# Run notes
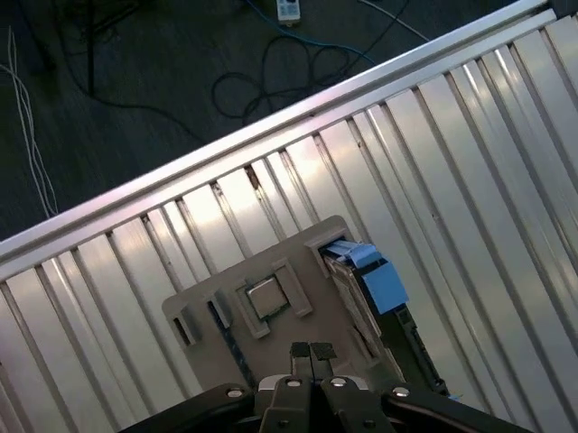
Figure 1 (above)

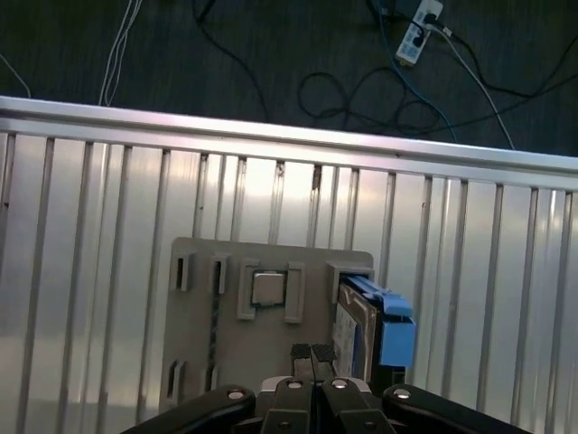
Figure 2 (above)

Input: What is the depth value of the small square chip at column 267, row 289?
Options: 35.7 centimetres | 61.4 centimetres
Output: 35.7 centimetres
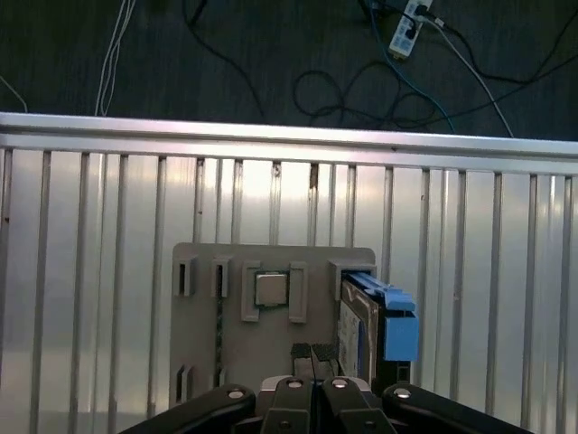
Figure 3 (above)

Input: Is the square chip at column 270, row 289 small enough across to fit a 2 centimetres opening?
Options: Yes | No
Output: No
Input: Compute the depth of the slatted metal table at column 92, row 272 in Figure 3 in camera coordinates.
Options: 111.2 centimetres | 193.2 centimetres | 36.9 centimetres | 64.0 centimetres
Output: 36.9 centimetres
